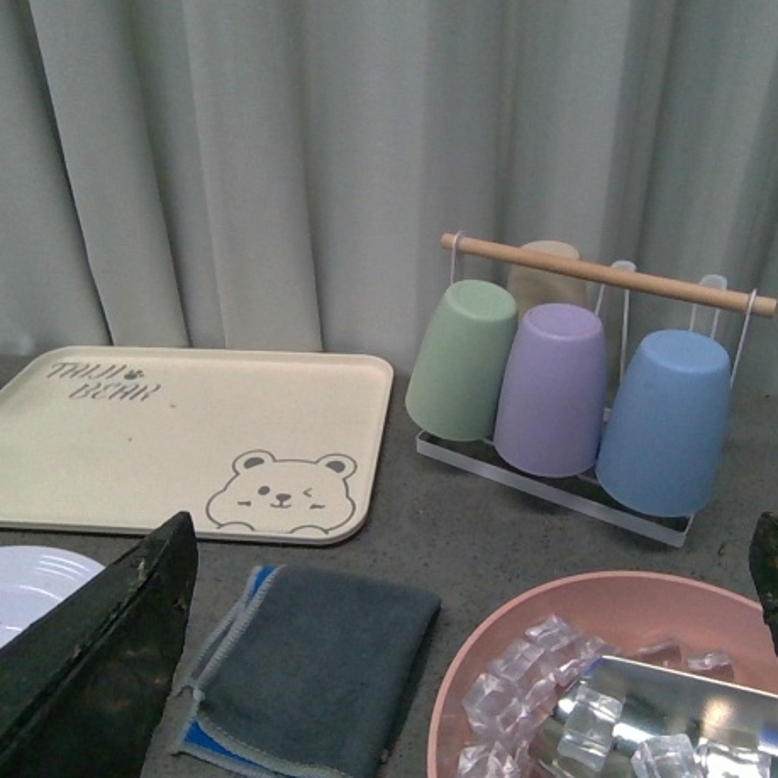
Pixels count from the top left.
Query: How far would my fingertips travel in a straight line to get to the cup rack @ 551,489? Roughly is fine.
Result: I'd put it at 45 centimeters.
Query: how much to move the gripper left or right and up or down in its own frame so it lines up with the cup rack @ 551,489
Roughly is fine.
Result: Shift 11 centimeters to the right and 27 centimeters down.
